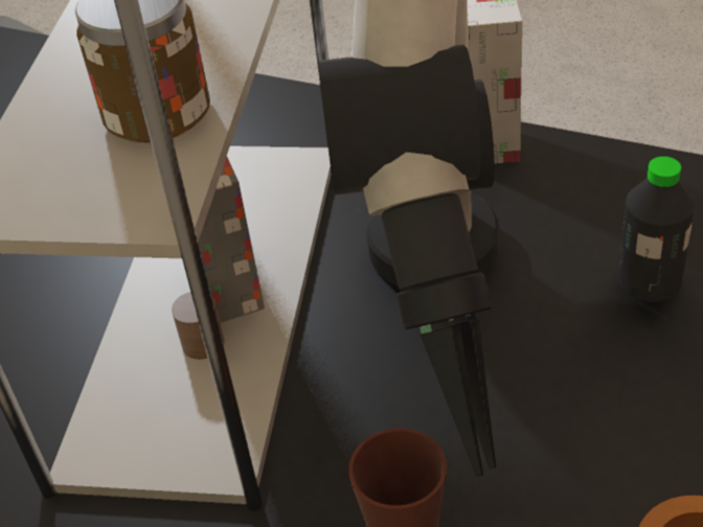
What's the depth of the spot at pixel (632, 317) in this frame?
116.3cm.
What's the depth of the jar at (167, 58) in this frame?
86.0cm.
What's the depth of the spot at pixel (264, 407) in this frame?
110.3cm.
